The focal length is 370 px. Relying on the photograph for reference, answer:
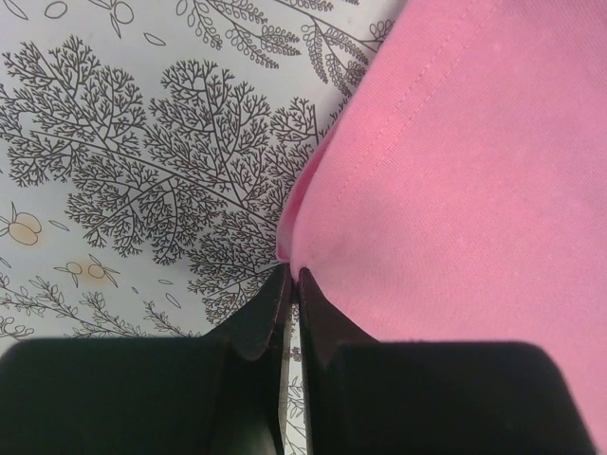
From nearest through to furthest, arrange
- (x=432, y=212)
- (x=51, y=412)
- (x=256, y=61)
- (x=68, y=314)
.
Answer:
(x=51, y=412) < (x=256, y=61) < (x=432, y=212) < (x=68, y=314)

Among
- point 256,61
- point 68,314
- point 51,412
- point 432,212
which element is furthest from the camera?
point 68,314

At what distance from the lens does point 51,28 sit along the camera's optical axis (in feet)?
0.365

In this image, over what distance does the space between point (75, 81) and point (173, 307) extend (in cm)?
9.3

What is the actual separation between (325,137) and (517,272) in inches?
3.80

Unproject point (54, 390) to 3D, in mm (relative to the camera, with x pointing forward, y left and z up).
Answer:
(31, 20, -13)

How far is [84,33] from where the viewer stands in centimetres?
11.2

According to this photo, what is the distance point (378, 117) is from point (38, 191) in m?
0.125

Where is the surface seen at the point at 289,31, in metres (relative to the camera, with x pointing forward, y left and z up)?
(0.111, 0.002, 0.060)

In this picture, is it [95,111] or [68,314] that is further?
[68,314]

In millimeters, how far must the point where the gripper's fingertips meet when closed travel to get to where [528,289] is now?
99

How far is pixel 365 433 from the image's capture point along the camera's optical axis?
2.9 centimetres

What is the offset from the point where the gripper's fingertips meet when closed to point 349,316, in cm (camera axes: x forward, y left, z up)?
(1.0, -2.4, -1.8)

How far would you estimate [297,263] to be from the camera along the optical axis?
0.145 meters

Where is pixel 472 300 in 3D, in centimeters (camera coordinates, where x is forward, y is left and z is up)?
(15.6, -7.5, -3.0)

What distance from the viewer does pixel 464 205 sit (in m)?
0.136

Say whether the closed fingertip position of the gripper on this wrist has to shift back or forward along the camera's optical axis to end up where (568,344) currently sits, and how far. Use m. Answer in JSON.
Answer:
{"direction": "forward", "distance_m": 0.019}

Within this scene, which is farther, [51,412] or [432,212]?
[432,212]

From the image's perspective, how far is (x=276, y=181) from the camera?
133 mm

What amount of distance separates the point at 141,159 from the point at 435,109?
10.1cm

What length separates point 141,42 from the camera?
11.3 centimetres

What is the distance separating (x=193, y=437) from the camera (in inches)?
1.13

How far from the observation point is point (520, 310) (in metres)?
0.159

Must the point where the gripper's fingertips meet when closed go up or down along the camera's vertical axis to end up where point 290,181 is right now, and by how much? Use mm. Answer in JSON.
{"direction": "up", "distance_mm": 36}

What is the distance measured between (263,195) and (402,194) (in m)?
0.050

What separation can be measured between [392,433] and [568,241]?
152mm

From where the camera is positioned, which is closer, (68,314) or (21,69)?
(21,69)
